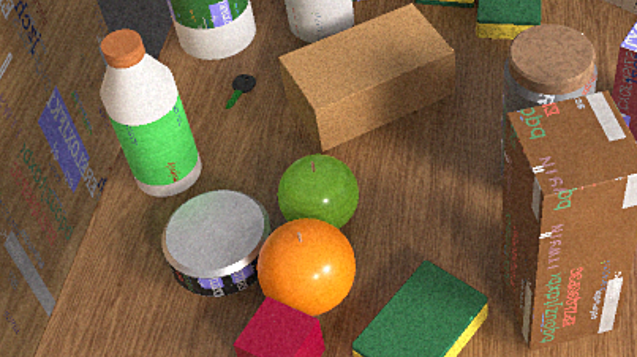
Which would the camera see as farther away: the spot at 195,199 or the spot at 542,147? The spot at 195,199.
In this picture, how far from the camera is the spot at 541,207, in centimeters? About 57.3 centimeters.
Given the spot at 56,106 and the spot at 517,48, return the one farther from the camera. The spot at 56,106.
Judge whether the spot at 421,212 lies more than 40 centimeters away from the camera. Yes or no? Yes.
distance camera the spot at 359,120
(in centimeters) About 84.7 centimeters.
